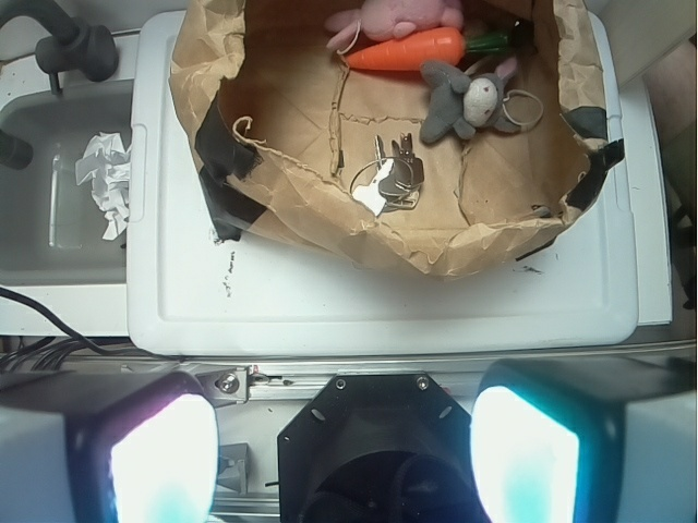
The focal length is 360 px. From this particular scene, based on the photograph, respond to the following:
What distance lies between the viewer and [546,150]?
0.905ft

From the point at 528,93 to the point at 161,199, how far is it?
0.32 metres

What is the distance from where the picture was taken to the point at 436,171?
291 millimetres

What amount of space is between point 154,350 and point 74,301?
3.39 inches

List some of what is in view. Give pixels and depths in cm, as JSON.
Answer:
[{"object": "bag", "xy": [328, 201], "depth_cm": 17.2}, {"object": "grey tray", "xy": [44, 245], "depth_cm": 30.2}, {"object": "carrot", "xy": [406, 49], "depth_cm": 26.7}, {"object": "keys", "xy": [392, 181], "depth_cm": 28.8}, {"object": "grey bunny", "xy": [464, 98], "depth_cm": 25.5}]

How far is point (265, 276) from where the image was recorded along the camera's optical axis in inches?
11.36

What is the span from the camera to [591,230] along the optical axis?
0.28 m

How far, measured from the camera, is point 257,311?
0.29 meters

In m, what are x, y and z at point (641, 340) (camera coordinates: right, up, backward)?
(0.264, -0.063, -0.285)

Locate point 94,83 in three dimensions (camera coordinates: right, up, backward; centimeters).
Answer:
(-21.7, 16.8, -31.0)

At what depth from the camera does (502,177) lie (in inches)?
11.28

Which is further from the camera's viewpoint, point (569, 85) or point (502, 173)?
point (502, 173)

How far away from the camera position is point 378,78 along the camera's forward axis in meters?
0.30

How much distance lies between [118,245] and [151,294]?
2.14 inches

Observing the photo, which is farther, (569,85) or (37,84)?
(37,84)

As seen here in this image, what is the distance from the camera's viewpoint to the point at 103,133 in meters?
0.31

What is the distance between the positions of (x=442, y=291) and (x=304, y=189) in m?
0.16
